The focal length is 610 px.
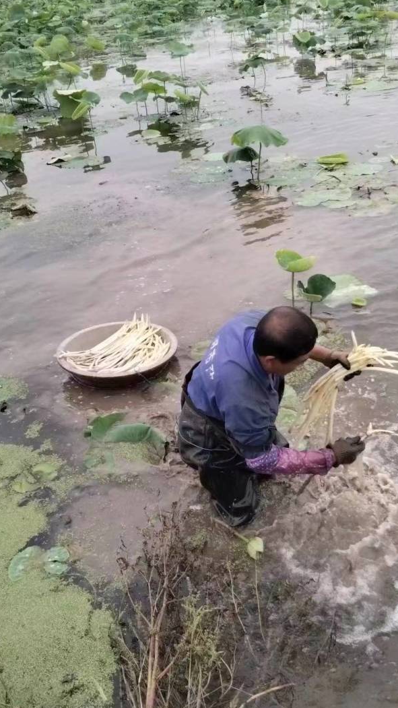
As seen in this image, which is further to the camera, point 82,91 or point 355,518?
point 82,91

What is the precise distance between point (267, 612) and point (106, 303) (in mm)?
2860

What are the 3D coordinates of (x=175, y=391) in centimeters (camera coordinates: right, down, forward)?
(-15, 23, 386)

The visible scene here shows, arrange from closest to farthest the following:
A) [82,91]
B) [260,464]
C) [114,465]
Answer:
[260,464] → [114,465] → [82,91]

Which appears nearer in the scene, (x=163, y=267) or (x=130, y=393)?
(x=130, y=393)

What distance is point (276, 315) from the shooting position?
7.41 feet

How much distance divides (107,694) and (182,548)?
630 millimetres

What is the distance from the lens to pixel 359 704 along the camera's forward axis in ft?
7.15

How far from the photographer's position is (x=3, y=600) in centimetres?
269

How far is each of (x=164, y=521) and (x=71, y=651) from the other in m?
0.61

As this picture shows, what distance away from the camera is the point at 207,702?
2221mm

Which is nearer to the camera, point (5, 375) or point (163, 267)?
point (5, 375)

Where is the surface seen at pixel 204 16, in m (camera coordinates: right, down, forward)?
(0.18, -11.23, 19.59)

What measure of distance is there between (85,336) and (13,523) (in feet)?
4.89

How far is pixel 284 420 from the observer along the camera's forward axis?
3.44m

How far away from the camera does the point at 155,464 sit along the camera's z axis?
133 inches

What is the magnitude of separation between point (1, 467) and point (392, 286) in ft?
9.79

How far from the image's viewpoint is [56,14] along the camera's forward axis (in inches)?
690

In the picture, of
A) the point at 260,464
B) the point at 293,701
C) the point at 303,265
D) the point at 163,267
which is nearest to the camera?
the point at 293,701

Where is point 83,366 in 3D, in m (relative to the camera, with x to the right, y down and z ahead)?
(-0.73, 0.08, 3.86)

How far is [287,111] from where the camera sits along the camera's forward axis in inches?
336

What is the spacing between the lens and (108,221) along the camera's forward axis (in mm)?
6041

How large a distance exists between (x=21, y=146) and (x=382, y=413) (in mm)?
7037
